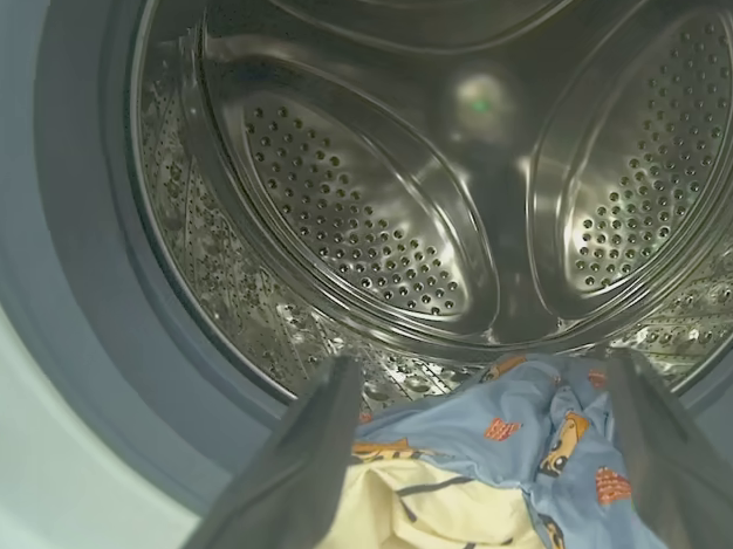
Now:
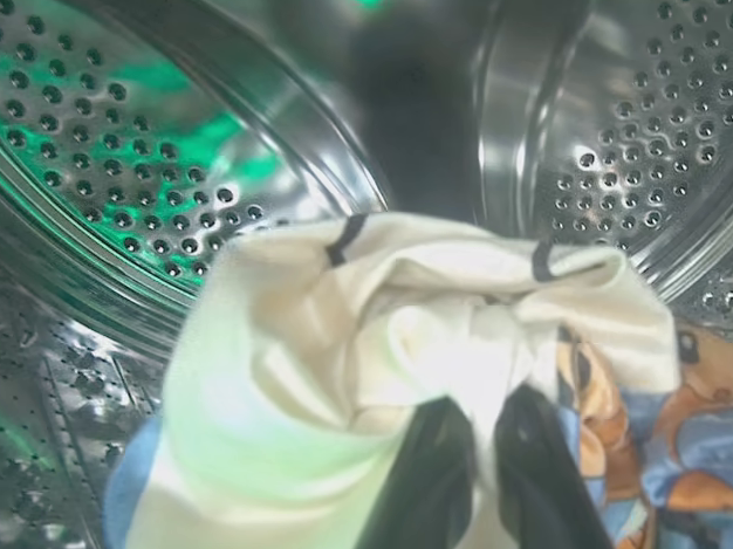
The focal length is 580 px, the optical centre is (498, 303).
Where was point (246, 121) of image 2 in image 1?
[404, 179]
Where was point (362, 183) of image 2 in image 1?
[465, 217]
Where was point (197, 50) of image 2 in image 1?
[383, 140]
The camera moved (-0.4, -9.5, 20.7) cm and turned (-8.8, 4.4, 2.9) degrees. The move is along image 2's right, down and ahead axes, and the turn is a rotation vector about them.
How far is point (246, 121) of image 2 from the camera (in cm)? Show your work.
Match in image 1: (404, 179)
Lens distortion: small
With the camera's turn undone = (404, 179) rotated by (8.8, -4.4, -2.9) degrees = (343, 85)
Disparity in x = 343 - 246 = 97 px
Pixels from centre = 343 - 498 = -155 px
Depth = (focal length * move right - pixels from centre * move ahead) / disparity = (580 * (-0.4) - (-155) * 20.7) / 97 = (-232 - (-3208.5)) / 97 = 2976.5 / 97 = 30.7 cm
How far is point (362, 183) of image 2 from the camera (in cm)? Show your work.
Match in image 1: (465, 217)
Lens distortion: small
With the camera's turn undone = (465, 217) rotated by (8.8, -4.4, -2.9) degrees = (411, 125)
Disparity in y = 125 - 183 = -58 px
Pixels from centre = 125 - 303 = -178 px
Depth = (focal length * move down - pixels from centre * move ahead) / disparity = (580 * (-9.5) - (-178) * 20.7) / (-58) = (-5510 - (-3684.6)) / (-58) = -1825.4 / (-58) = 31.5 cm
